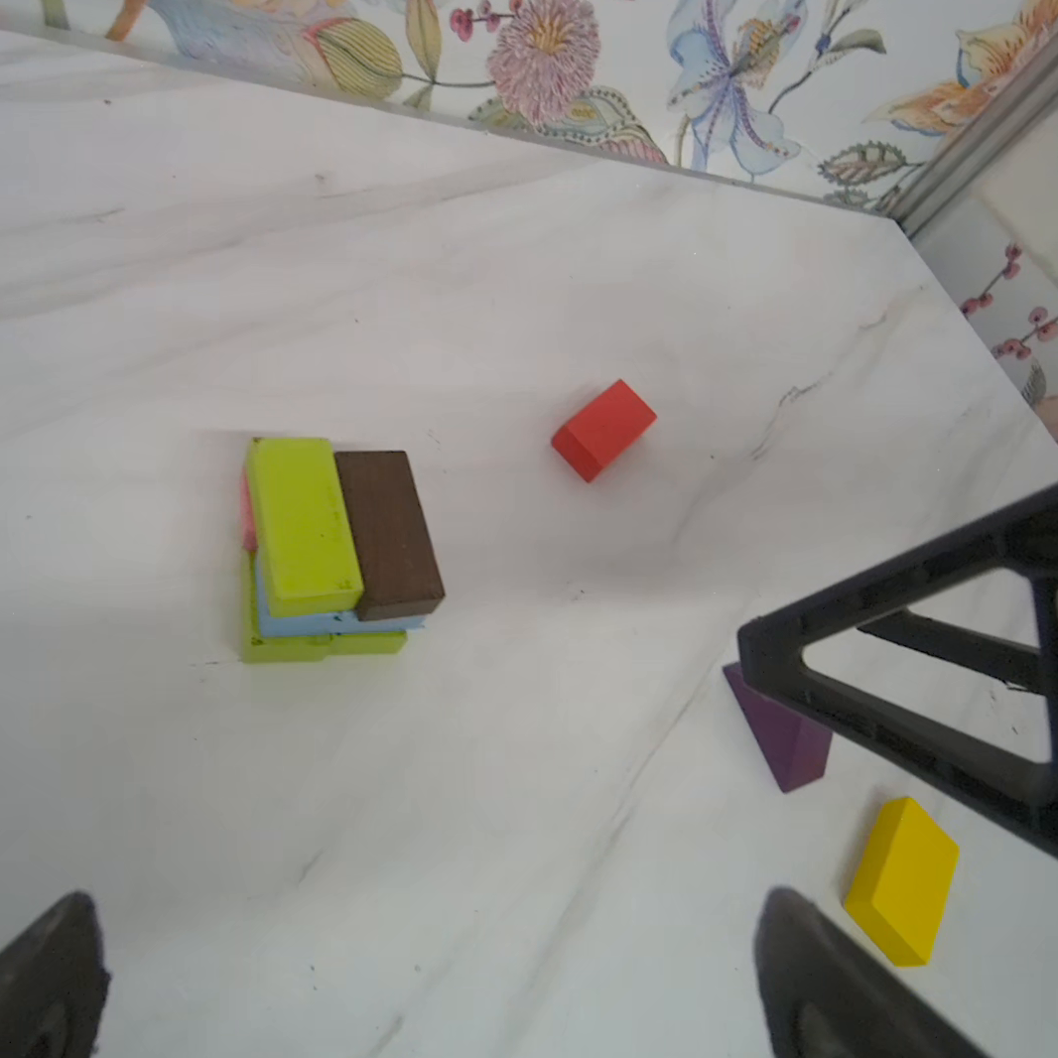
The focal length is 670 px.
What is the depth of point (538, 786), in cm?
26.5
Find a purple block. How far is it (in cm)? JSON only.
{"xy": [795, 743], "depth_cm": 29.6}
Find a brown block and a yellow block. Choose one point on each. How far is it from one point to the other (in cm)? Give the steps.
Brown block: pixel (378, 482), depth ~ 25.0 cm
Yellow block: pixel (901, 883), depth ~ 28.4 cm
Difference in the image plane ~ 27.0 cm
Depth difference = 28.4 - 25.0 = 3.4 cm
Distance = sqrt(difference in the image plane**2 + depth difference**2) = sqrt(27.0**2 + 3.4**2) = 27.2 cm
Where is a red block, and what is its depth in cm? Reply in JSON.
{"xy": [616, 416], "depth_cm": 36.2}
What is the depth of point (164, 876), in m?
0.209
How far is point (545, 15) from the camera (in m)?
0.482
